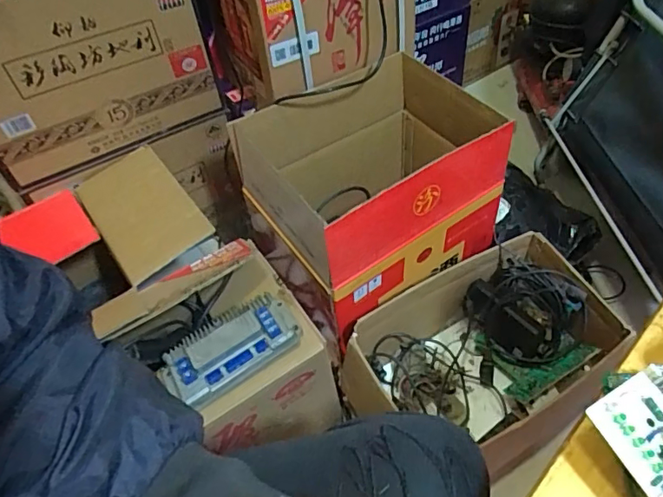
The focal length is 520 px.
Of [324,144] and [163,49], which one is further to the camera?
[324,144]

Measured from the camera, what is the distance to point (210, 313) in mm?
811

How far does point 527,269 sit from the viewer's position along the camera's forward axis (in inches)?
34.42

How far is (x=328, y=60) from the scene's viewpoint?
2.855 ft

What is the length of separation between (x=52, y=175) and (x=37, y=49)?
216mm

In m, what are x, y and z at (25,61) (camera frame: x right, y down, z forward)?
(-0.436, -0.274, 0.778)

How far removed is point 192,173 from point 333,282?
459 millimetres

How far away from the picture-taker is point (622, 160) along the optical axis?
87.7 centimetres

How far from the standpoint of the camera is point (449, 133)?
37.78 inches

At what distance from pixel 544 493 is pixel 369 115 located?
30.34 inches

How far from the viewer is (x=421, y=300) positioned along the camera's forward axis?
33.80 inches

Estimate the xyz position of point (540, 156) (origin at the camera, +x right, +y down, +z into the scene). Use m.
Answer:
(0.484, -0.213, 1.126)

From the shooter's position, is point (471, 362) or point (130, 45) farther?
point (471, 362)

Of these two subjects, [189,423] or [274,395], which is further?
[274,395]

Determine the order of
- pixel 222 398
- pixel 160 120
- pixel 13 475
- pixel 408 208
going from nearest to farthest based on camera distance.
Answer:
pixel 13 475 < pixel 222 398 < pixel 408 208 < pixel 160 120

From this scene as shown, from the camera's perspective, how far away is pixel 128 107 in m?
0.910

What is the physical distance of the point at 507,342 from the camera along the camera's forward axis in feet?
2.984

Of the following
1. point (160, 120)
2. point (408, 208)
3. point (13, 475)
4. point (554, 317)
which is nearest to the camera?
point (13, 475)

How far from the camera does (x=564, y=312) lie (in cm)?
85.5

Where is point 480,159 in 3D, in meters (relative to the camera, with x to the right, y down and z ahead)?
(0.243, -0.145, 0.801)

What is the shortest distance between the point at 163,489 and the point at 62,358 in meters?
0.104

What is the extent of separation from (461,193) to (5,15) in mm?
700

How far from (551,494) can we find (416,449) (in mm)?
100
